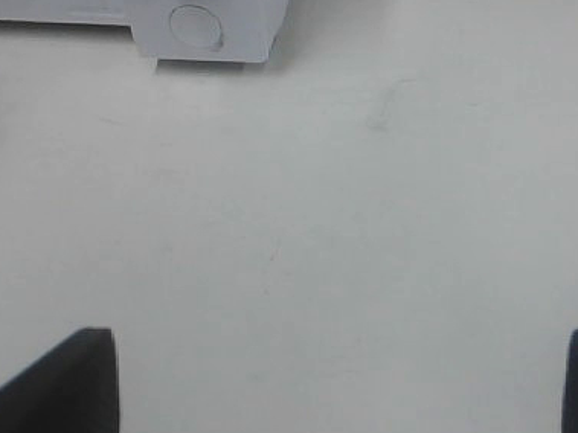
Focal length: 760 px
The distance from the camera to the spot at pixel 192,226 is 462mm.
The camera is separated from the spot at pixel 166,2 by 501mm.
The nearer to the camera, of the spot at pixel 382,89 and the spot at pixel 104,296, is the spot at pixel 104,296.
